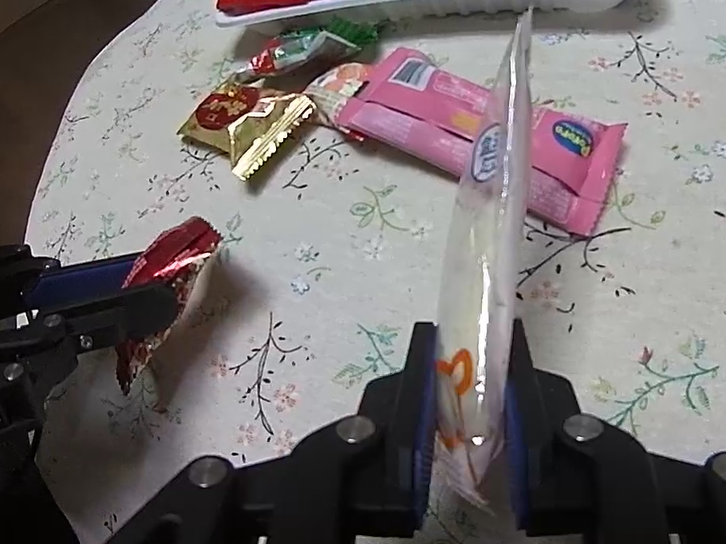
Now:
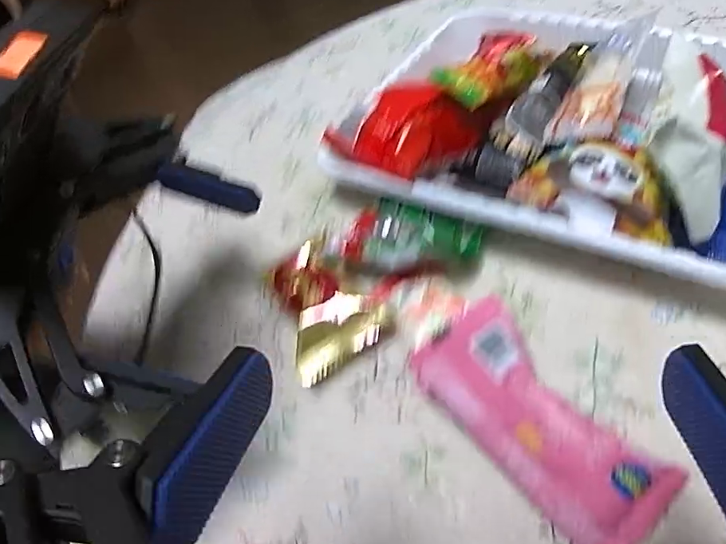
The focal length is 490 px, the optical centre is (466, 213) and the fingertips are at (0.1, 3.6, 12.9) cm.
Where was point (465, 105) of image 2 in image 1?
out of view
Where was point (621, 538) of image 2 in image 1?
[590, 198]
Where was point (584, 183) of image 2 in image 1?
out of view
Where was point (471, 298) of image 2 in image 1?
[380, 60]
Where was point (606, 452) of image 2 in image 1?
[541, 117]
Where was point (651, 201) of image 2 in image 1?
out of view
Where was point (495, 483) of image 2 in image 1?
[449, 191]
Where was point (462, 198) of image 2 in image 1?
out of view
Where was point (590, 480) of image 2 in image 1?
[536, 143]
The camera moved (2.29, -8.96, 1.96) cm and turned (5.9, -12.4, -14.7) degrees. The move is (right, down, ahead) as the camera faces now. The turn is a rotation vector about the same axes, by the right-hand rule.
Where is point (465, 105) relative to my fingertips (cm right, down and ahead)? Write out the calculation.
Same point in image 1: out of view, so can't triangulate
Depth: about 28.1 cm
Right of the camera = (x - centre x) * depth / focal length = (465 - 466) * 28.1 / 490 = -0.1 cm
Down from the camera = (y - centre y) * depth / focal length = (105 - 213) * 28.1 / 490 = -6.2 cm
Offset = (right, down, depth) - fingertips = (-0.1, -6.2, 28.1) - (0.1, 3.6, 12.9) = (-0.2, -9.8, 15.2) cm
If I closed now, would that point be between the fingertips? no
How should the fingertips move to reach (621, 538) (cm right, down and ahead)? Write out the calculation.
Same point in image 1: (590, 198)
Lens distortion: too large to triangulate
Depth: about 14.0 cm
Right of the camera: about 5.5 cm
Down from the camera: about 11.6 cm
Offset = (right, down, depth) - fingertips = (5.5, 11.6, 14.0) - (0.1, 3.6, 12.9) = (5.4, 8.0, 1.1) cm
If I closed now, would that point be between the fingertips? no
